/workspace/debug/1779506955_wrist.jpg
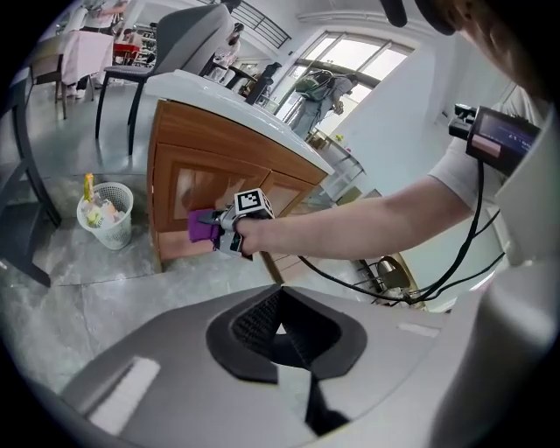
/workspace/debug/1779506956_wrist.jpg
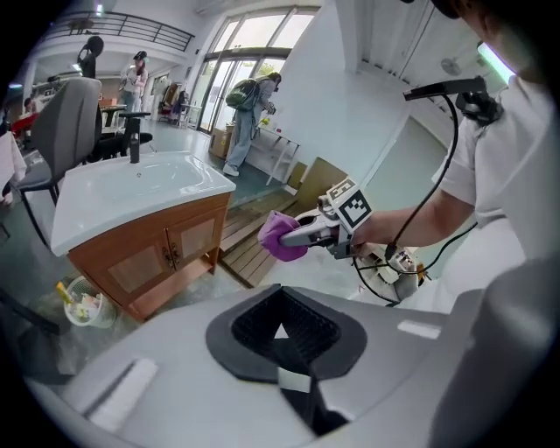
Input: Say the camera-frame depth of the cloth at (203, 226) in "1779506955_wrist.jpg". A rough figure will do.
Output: 0.3 meters
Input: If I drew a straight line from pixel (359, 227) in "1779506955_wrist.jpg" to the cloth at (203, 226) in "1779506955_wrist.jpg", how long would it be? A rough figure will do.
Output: 0.4 meters
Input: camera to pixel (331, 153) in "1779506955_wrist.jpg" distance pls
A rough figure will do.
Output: 2.4 meters
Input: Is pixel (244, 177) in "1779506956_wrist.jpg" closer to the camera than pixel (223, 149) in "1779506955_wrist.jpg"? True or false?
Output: false
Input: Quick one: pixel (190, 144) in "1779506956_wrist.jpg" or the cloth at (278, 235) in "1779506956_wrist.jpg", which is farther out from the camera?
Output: pixel (190, 144) in "1779506956_wrist.jpg"
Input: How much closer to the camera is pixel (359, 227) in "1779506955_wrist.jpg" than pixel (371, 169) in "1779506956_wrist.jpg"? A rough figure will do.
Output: 1.8 meters
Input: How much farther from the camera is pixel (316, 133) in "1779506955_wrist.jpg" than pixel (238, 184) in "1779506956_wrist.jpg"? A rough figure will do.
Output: 0.5 meters
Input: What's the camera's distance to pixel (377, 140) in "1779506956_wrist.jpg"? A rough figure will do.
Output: 1.8 meters
